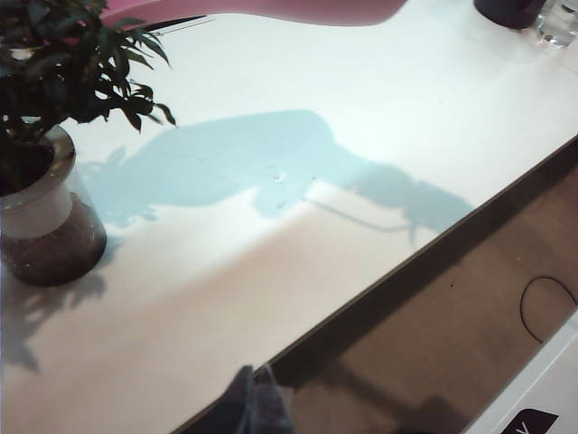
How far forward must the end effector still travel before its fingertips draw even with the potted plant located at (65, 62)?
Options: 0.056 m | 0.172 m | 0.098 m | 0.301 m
0.172 m
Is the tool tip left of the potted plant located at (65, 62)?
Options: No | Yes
No
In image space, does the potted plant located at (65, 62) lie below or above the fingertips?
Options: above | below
above
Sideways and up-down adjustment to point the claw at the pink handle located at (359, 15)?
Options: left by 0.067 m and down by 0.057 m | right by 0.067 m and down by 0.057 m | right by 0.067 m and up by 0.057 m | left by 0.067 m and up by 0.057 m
right by 0.067 m and up by 0.057 m
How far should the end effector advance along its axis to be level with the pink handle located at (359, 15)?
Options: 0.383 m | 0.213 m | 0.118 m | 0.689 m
0.383 m
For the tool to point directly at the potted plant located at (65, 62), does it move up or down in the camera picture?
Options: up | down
up
